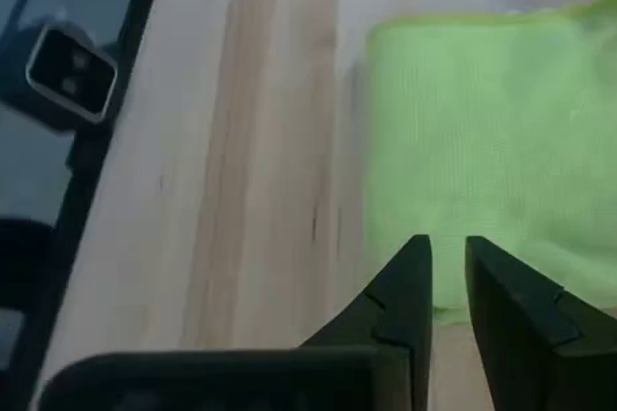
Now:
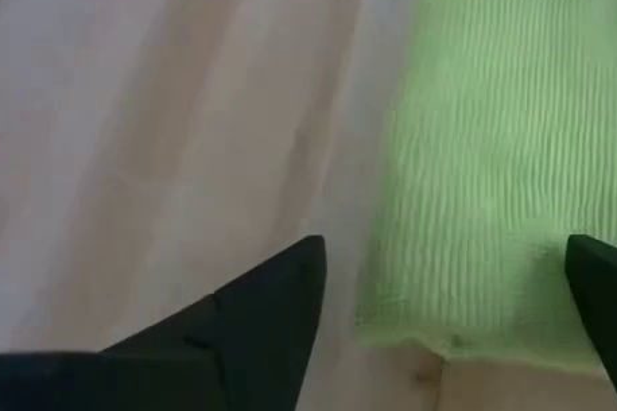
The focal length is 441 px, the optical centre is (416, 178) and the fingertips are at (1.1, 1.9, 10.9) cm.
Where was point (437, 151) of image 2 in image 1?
[395, 203]
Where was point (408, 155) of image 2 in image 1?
[379, 213]
